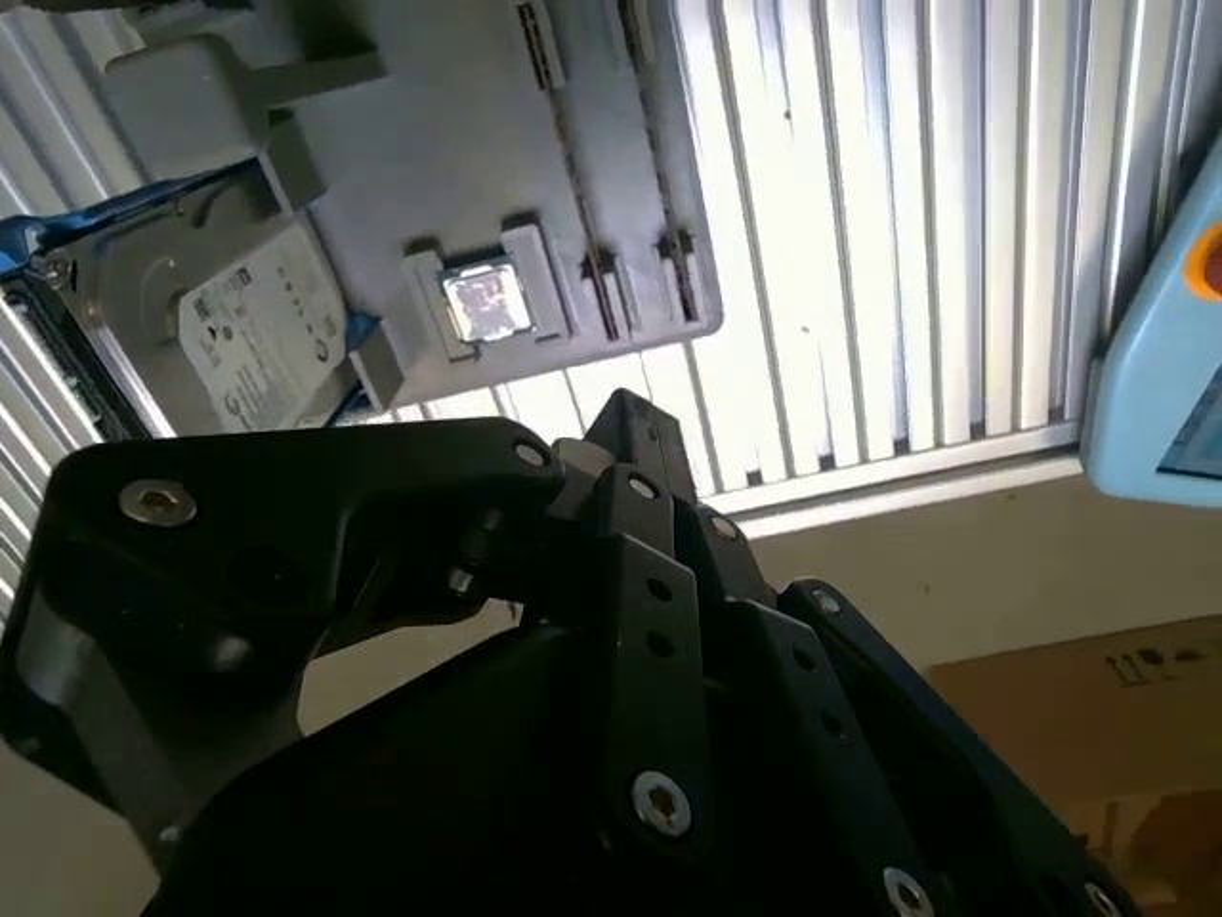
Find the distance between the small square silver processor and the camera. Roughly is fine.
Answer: 342 millimetres
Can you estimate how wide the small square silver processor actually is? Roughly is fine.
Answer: 36 millimetres
